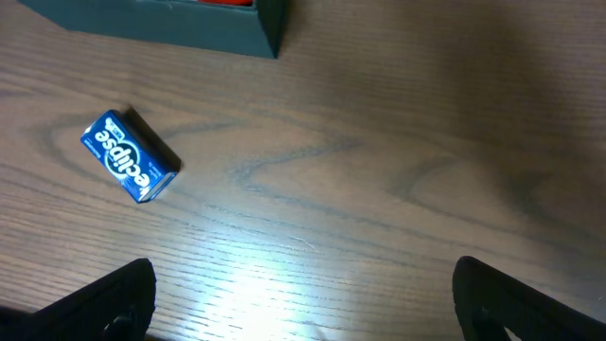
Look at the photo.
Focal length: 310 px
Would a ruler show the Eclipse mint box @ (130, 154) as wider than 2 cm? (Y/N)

Y

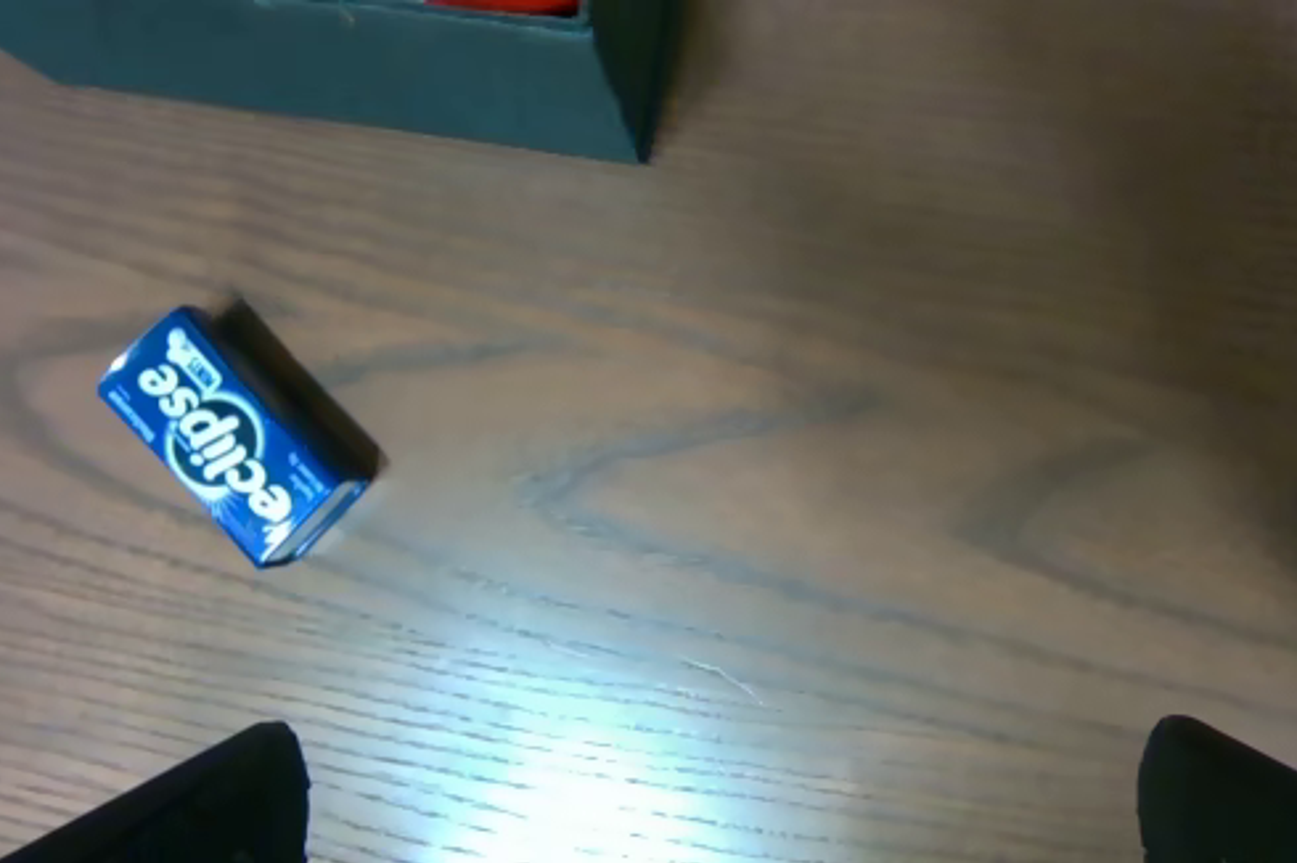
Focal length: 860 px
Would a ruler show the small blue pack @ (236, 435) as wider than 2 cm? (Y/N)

Y

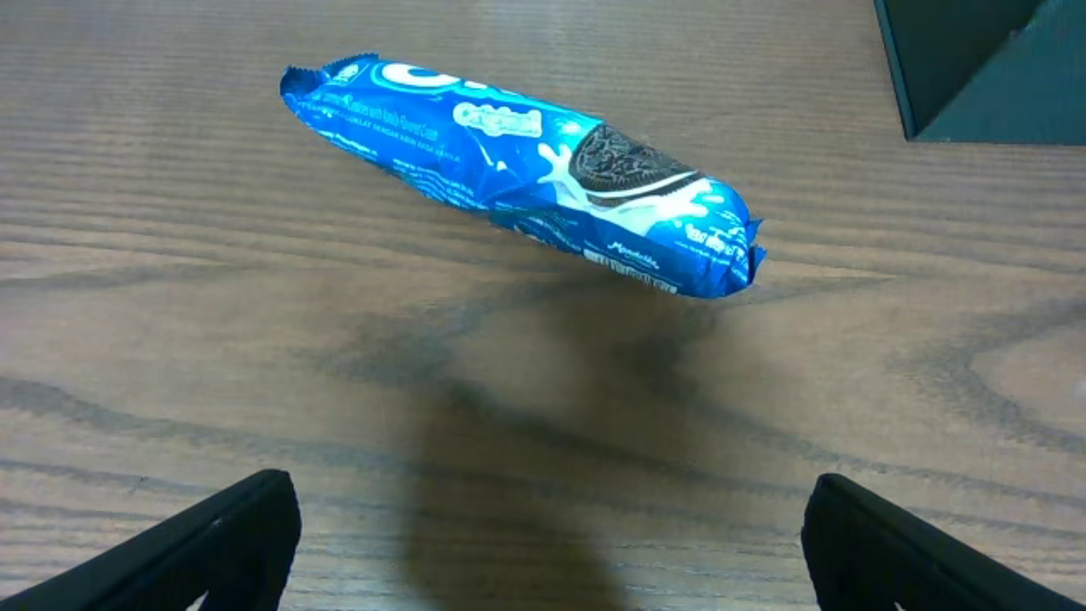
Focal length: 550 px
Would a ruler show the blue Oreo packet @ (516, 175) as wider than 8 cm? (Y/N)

N

